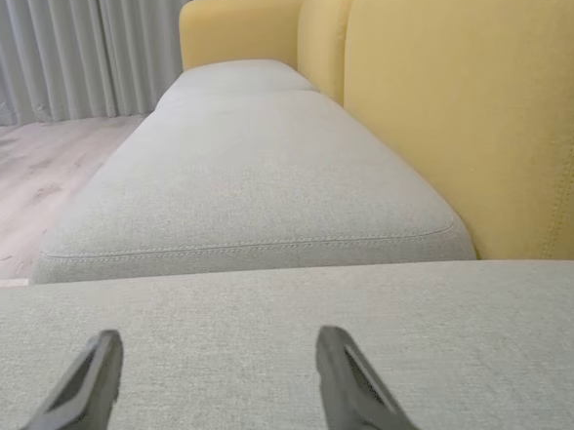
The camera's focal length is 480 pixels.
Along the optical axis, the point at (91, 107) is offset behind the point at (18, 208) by 1774 millimetres.
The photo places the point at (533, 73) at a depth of 551 millimetres.
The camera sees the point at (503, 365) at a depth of 279 millimetres.
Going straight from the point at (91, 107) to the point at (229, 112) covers 2737 millimetres.
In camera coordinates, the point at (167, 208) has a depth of 613 millimetres.
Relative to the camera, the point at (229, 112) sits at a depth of 1146 millimetres.
